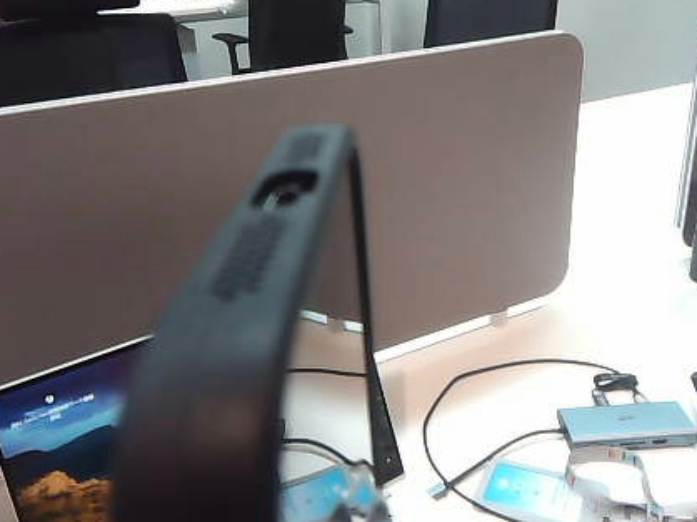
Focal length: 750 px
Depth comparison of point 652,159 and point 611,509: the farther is point 652,159.
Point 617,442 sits seventy-one centimetres from the camera.
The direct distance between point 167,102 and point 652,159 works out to one hundred ten centimetres.
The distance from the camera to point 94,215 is sixty-six centimetres.
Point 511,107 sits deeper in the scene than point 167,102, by sixteen centimetres.
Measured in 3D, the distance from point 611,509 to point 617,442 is nine centimetres.
